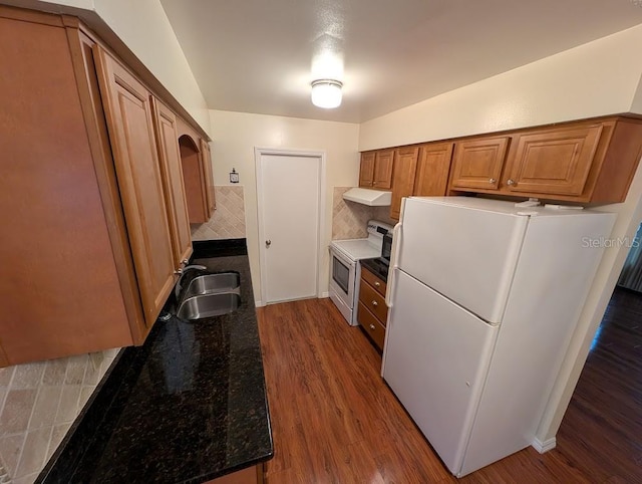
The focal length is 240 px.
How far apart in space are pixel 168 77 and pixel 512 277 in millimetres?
1779

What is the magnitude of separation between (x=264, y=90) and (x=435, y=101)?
1.39 meters

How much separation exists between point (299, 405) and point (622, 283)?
17.8 ft

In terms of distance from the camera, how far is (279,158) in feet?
9.42

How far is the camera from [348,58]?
1.38 meters

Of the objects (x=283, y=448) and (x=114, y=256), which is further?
(x=283, y=448)

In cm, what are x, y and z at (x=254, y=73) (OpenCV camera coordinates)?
(-45, -115, 164)

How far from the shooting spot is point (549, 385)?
1.52 m

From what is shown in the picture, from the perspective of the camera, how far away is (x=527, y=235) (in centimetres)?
106

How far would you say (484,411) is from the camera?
4.40 feet

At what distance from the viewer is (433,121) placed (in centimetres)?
196

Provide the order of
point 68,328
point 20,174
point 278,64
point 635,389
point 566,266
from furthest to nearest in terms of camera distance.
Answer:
point 635,389, point 278,64, point 566,266, point 68,328, point 20,174

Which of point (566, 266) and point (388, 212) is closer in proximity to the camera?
point (566, 266)

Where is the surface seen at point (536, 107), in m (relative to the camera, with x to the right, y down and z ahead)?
(1.17, -0.73, 1.31)

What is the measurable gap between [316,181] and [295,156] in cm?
40

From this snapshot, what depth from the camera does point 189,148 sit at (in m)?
1.86

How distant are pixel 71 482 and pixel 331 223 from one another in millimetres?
2840

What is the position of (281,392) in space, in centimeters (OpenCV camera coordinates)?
(-34, 127, 204)

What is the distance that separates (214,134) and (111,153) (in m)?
2.25

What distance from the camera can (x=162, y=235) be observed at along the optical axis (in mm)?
967

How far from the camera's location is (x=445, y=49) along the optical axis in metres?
1.26

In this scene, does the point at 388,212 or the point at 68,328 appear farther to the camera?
the point at 388,212

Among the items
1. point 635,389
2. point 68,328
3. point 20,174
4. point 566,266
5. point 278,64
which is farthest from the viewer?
point 635,389
